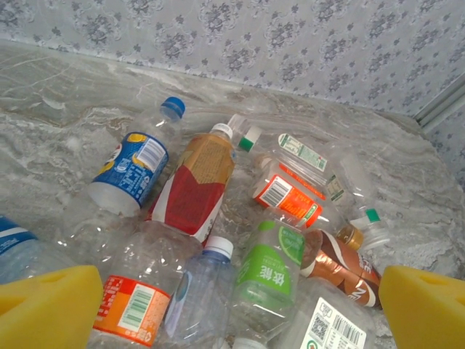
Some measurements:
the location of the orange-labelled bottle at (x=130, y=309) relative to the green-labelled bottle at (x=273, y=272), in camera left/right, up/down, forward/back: 120 millimeters left, 9 millimeters down and 61 millimeters back
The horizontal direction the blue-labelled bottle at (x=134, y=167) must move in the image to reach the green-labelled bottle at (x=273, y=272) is right.
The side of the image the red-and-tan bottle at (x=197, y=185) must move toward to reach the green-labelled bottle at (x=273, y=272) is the right.
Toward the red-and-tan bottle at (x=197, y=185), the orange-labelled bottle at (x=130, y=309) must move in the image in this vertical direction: up.
